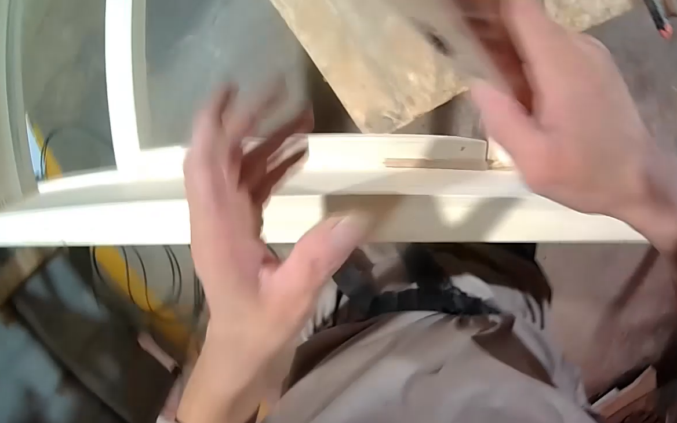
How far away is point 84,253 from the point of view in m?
1.42

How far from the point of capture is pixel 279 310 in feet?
0.57

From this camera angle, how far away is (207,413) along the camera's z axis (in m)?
0.25

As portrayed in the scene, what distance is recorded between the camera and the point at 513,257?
48.6 cm

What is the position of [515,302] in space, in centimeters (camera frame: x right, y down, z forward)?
(21.4, 10.8, 38.5)

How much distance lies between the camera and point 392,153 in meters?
0.39

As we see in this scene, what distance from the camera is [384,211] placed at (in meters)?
0.30

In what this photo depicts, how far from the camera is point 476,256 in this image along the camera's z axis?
44.4 cm

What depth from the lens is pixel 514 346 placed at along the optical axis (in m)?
0.30

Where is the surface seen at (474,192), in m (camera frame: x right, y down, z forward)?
(0.119, -0.018, 0.299)

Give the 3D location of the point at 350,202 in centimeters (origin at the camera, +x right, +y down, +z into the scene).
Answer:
(1.0, -0.7, 30.1)

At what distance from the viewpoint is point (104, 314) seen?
1474 millimetres
